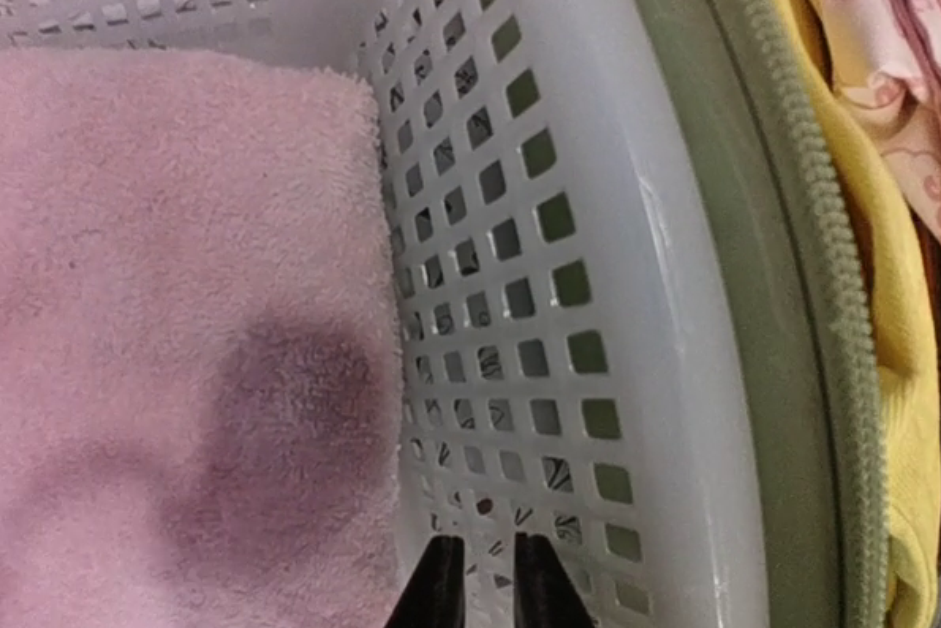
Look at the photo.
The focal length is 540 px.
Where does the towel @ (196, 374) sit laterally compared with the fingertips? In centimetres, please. Compared with the fingertips, the towel @ (196, 374) sits off to the side by 6.3cm left.
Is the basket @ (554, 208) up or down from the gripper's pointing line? For pointing at the basket @ (554, 208), the required vertical shift in the tool frame is up.
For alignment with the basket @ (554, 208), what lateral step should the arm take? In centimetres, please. The left-right offset of the basket @ (554, 208) with respect to the end effector is 0.8cm right.
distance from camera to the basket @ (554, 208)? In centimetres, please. The basket @ (554, 208) has a depth from the camera of 7.2cm.
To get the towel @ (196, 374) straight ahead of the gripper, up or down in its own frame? To aim directly at the towel @ (196, 374), the end effector must shift, in its own frame, up.
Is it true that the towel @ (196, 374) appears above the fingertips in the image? Yes.
